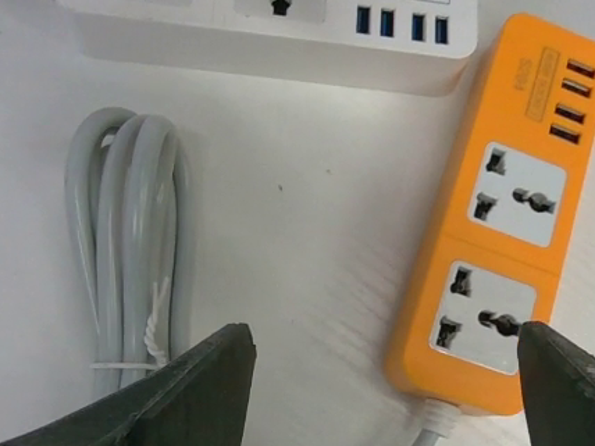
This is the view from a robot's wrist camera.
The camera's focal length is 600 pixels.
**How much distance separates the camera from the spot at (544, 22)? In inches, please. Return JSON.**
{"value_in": 9.4}

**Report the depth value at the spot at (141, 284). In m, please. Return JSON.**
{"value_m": 0.193}

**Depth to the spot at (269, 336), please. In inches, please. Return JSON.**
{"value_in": 9.1}

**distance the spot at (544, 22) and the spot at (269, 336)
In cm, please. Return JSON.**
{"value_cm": 16.8}

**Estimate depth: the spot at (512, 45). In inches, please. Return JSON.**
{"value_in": 9.2}

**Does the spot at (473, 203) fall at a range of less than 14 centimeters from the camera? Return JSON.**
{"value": false}

